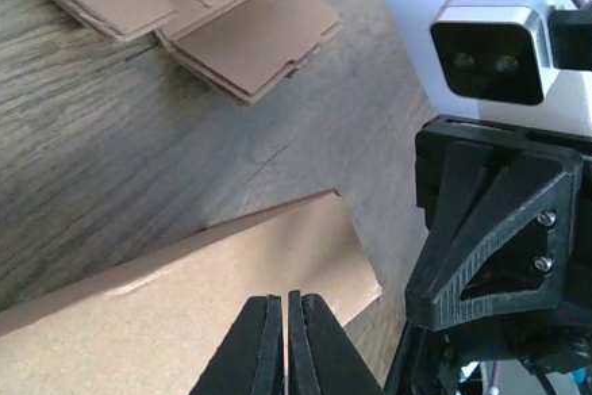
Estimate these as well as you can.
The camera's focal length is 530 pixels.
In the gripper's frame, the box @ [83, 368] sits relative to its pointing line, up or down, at 3.5 centimeters down.
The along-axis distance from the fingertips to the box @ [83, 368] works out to 2.1 centimeters.
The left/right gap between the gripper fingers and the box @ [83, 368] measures 5.0 centimeters to the left.
